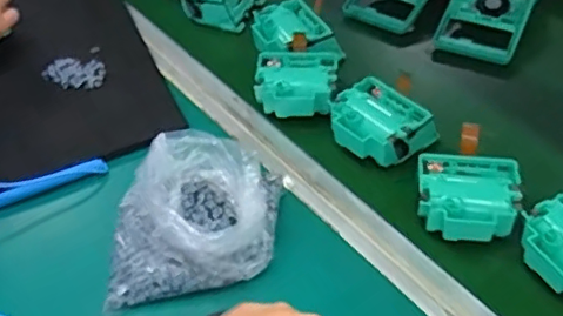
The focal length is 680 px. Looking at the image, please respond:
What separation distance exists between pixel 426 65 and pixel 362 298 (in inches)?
11.92

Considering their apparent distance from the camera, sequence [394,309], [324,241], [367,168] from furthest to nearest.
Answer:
[367,168] > [324,241] > [394,309]

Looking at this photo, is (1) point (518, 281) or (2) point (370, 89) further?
(2) point (370, 89)

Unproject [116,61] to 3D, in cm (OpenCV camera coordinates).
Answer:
(-17.3, -10.1, 70.5)

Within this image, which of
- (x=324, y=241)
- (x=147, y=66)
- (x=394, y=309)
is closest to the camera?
(x=394, y=309)

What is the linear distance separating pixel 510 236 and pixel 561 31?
308 mm

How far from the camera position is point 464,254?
1.700ft

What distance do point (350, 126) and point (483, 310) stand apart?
0.192 metres

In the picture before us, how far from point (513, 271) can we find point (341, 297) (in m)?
0.130

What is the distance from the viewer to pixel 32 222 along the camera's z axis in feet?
1.854

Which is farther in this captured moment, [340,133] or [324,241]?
[340,133]

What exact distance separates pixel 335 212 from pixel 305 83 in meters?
0.135

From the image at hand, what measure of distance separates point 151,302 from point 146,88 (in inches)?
10.53

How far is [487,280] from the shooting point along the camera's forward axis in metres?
0.506

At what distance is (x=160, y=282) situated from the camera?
483 millimetres

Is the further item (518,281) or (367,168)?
(367,168)

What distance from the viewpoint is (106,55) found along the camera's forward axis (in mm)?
710

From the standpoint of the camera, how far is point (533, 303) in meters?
0.488

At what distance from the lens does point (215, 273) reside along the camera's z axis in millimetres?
484

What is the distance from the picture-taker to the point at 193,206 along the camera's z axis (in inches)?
21.35

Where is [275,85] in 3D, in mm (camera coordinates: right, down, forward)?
(-5, -67, 617)

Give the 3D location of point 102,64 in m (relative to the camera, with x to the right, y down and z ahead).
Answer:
(-0.184, -0.097, 0.692)

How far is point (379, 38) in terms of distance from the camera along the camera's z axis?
735 mm
